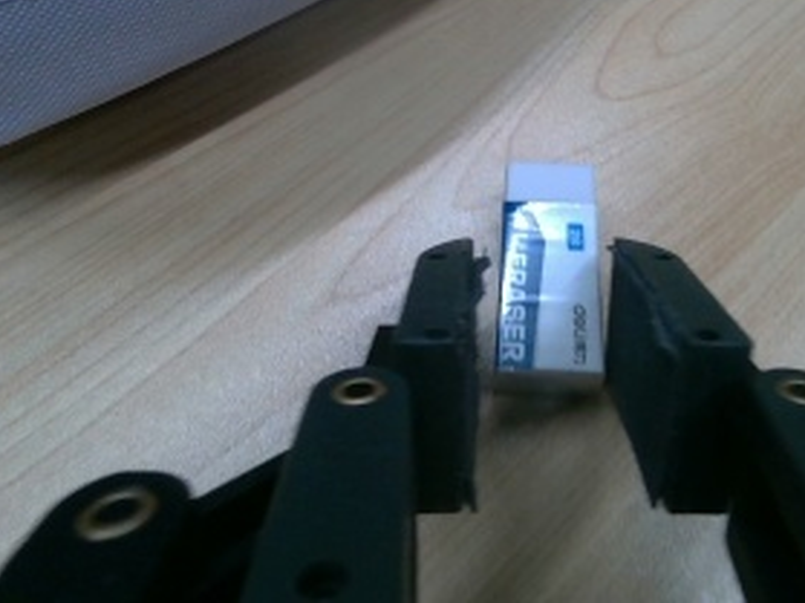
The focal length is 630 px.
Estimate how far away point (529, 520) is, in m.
0.100
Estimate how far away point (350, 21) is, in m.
0.157
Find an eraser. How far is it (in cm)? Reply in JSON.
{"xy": [546, 347], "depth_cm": 9.2}
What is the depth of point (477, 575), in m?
0.095
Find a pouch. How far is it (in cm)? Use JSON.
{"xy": [41, 7], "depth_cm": 9.0}
